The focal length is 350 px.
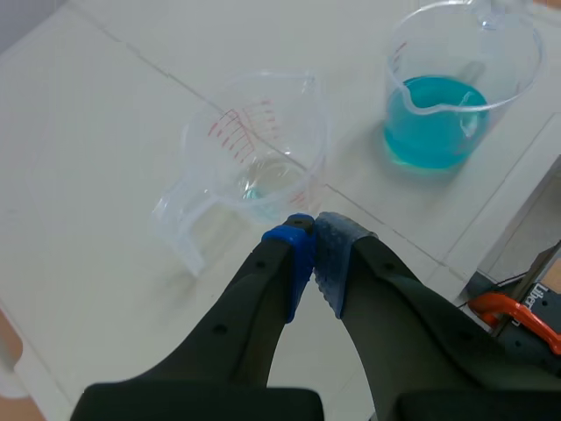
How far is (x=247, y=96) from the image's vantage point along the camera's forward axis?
0.776 ft

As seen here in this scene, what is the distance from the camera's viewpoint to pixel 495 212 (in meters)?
0.26

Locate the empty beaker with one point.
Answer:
(255, 152)

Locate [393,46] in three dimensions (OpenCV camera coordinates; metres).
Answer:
(0.076, -0.118, 0.237)

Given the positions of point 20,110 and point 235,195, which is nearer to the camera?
point 235,195

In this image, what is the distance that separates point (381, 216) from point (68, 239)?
0.27m

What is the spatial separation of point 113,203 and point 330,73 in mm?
239

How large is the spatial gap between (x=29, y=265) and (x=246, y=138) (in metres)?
0.23

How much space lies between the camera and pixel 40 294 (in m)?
0.29

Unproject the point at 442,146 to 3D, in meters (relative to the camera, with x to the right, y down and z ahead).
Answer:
(0.113, -0.051, 0.245)

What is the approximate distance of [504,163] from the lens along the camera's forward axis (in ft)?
0.88

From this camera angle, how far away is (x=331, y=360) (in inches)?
9.38

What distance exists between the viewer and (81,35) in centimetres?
40.7

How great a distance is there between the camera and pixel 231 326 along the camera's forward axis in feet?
0.21

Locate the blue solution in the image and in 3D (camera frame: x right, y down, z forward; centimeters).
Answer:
(434, 132), at (10.1, -5.7, 23.0)

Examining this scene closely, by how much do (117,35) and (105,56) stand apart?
1.25 inches

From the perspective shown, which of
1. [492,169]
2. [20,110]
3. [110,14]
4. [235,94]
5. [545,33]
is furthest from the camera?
[110,14]

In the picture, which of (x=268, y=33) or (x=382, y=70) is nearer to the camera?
(x=382, y=70)

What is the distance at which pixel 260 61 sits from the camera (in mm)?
351
